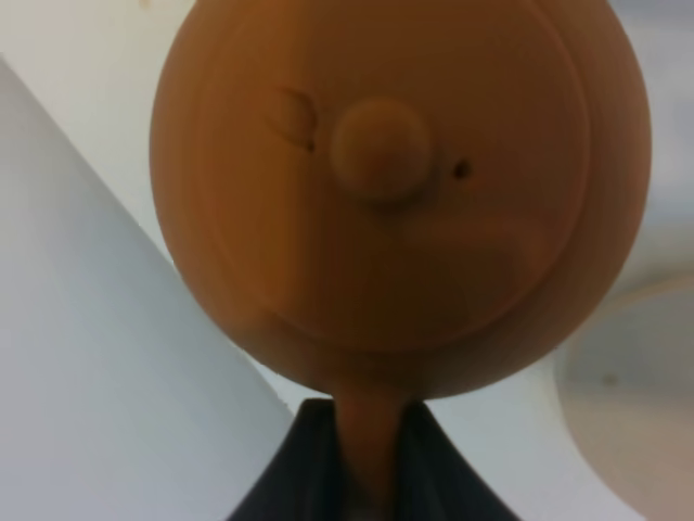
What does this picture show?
A close view from above of a round, brown, glossy object that looks like a lidded teapot, with dark gripper fingers at the bottom edge and a pale rounded object to the right.
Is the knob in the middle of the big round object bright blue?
No, it's brown.
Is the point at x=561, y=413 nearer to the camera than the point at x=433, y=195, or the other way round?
The point at x=433, y=195 is closer.
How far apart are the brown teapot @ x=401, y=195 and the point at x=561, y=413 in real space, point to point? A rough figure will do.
7 inches or so.
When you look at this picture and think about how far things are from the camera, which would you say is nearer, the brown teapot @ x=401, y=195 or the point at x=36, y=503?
The brown teapot @ x=401, y=195.
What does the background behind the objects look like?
It is a blurry, pale whitish surface, with a plain grey area on the left.
